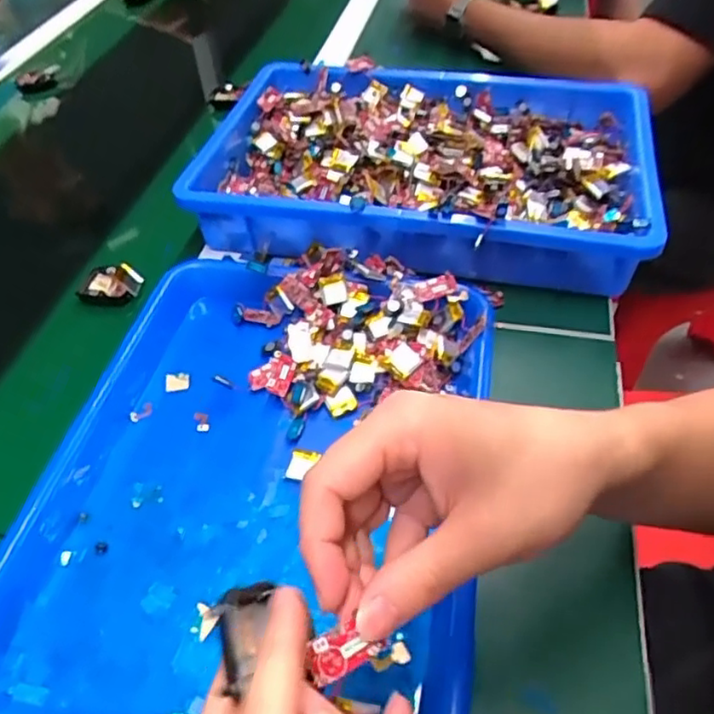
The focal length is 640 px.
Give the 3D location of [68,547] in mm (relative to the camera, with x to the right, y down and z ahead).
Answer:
(-164, 108, 364)

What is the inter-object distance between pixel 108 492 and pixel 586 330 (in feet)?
1.12

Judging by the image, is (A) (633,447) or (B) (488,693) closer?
(A) (633,447)

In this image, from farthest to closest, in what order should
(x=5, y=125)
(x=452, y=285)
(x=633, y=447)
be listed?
(x=5, y=125) → (x=452, y=285) → (x=633, y=447)

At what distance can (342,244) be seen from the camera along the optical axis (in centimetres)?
51.0

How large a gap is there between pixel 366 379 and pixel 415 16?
2.031 ft

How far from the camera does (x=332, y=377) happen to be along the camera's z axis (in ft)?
1.42

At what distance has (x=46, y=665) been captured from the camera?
12.59 inches

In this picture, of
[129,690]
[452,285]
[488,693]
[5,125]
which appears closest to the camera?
[129,690]

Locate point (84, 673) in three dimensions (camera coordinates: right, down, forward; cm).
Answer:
(-13.5, 15.7, 31.6)

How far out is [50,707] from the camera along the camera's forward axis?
1.008ft

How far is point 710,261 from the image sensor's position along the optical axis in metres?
0.85

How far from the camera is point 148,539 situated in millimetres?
364

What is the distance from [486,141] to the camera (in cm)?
57.9

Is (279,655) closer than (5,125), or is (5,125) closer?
(279,655)

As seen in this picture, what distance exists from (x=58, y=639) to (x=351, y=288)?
11.28 inches

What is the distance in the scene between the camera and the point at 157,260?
1.39m

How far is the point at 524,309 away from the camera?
1.600 feet

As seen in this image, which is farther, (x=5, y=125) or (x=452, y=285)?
(x=5, y=125)

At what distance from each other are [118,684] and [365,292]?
0.943 feet

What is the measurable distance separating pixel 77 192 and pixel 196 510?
3.962 feet

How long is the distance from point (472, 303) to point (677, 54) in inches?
14.24

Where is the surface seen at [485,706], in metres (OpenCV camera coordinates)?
(0.069, 0.187, 0.342)
